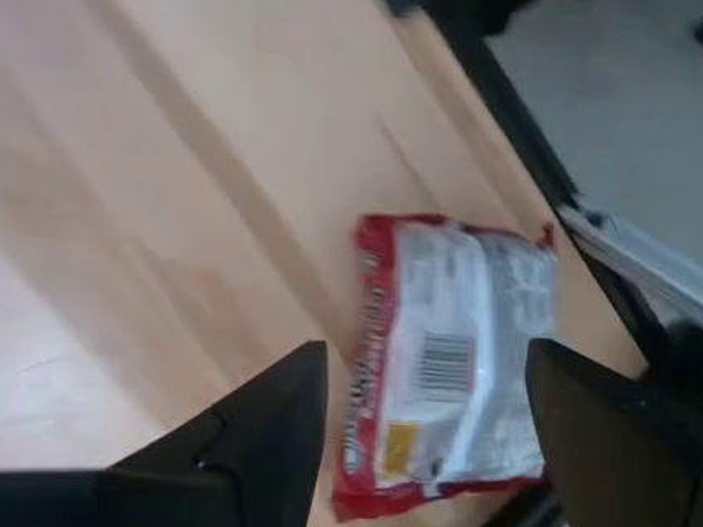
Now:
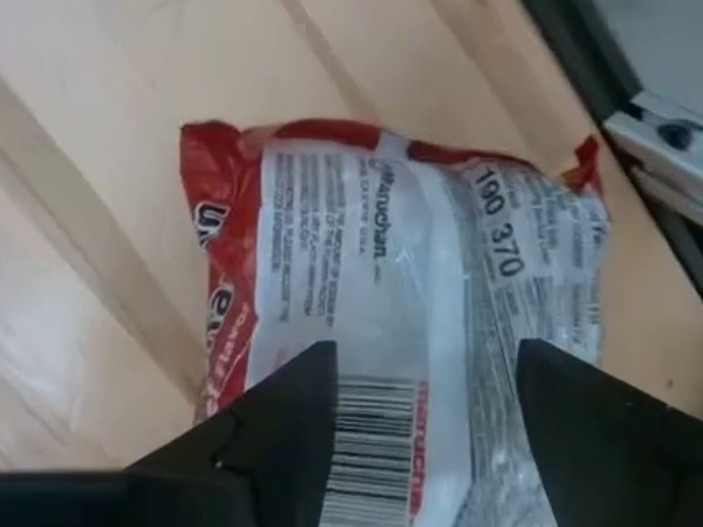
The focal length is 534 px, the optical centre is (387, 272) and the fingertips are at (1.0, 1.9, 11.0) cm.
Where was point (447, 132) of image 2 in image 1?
[472, 211]
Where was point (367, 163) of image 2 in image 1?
[443, 234]
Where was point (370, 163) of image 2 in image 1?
[444, 234]
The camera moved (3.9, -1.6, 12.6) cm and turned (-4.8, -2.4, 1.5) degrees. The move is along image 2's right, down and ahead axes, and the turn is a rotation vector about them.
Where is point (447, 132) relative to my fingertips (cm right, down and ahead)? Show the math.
Same point in image 1: (472, 211)
Lens distortion: small
Without the rotation = (472, 211) rotated by (4.8, 2.4, -1.5) degrees = (494, 162)
Shift in x = 494 − 447 = 47 px
Pixels from centre = 494 − 387 = 107 px
Depth = (focal length × move right − pixels from centre × move ahead) ÷ shift = (534 × 3.9 − 107 × 12.6) ÷ 47 = (2082.6 − 1348.2) ÷ 47 = 734.4 ÷ 47 = 15.6 cm
Right of the camera = (x − centre x) × depth ÷ focal length = (447 − 387) × 15.6 ÷ 534 = 1.8 cm
Down from the camera = (y − centre y) × depth ÷ focal length = (132 − 272) × 15.6 ÷ 534 = -4.1 cm
From the fingertips = (right, down, depth) − fingertips = (1.8, -4.1, 15.6) − (1.0, 1.9, 11.0) = (0.8, -6.0, 4.6) cm
Between the fingers? no
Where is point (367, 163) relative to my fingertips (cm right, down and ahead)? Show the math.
Same point in image 1: (443, 234)
Lens distortion: small
Without the rotation = (443, 234) rotated by (4.8, 2.4, -1.5) degrees = (465, 187)
Shift in x = 465 − 367 = 98 px
Pixels from centre = 465 − 387 = 78 px
Depth = (focal length × move right − pixels from centre × move ahead) ÷ shift = (534 × 3.9 − 78 × 12.6) ÷ 98 = (2082.6 − 982.8) ÷ 98 = 1099.8 ÷ 98 = 11.2 cm
Right of the camera = (x − centre x) × depth ÷ focal length = (367 − 387) × 11.2 ÷ 534 = -0.4 cm
Down from the camera = (y − centre y) × depth ÷ focal length = (163 − 272) × 11.2 ÷ 534 = -2.3 cm
From the fingertips = (right, down, depth) − fingertips = (-0.4, -2.3, 11.2) − (1.0, 1.9, 11.0) = (-1.4, -4.2, 0.2) cm
Between the fingers? no
